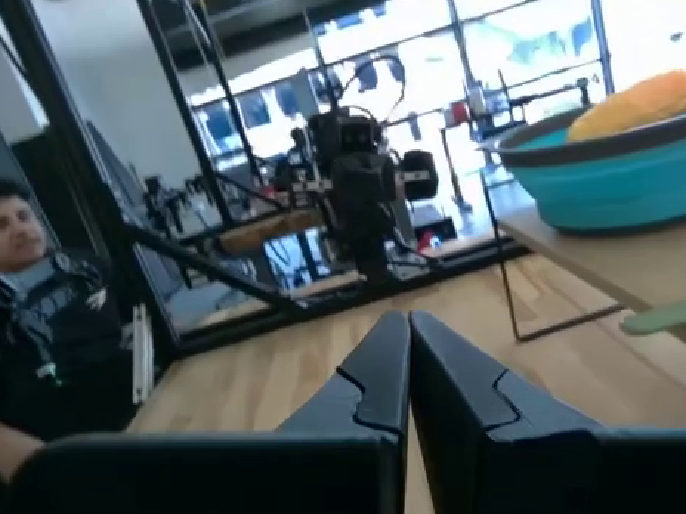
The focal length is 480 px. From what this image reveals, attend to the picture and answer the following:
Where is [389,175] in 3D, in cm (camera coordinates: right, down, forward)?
(5.8, -10.1, 59.4)

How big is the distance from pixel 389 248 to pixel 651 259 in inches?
20.68

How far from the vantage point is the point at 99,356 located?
2.869 feet

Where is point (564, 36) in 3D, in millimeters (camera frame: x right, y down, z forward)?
(1834, -1834, 3874)

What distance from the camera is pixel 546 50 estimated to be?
3.939m

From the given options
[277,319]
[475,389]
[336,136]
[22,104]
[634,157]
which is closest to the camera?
[475,389]

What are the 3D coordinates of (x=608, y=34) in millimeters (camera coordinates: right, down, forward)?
(2155, -1807, 3765)

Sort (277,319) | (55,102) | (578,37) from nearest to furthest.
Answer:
(55,102)
(277,319)
(578,37)

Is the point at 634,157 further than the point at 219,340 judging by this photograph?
No

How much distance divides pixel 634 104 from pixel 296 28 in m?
4.063

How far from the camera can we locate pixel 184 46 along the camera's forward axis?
124.51 inches

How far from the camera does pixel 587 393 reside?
414 millimetres

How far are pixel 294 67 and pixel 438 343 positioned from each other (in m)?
4.318

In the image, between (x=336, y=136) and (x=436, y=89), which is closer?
(x=336, y=136)

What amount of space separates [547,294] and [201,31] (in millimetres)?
3201

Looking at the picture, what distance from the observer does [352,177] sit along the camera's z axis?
0.582 m

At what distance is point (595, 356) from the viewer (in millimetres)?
459

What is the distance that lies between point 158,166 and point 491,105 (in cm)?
277.7

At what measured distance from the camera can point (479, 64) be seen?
4.080m

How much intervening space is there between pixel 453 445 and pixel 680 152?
1.006ft

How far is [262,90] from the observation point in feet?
13.027

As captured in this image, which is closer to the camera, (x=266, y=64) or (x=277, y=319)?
(x=277, y=319)

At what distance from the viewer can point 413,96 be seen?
166.24 inches
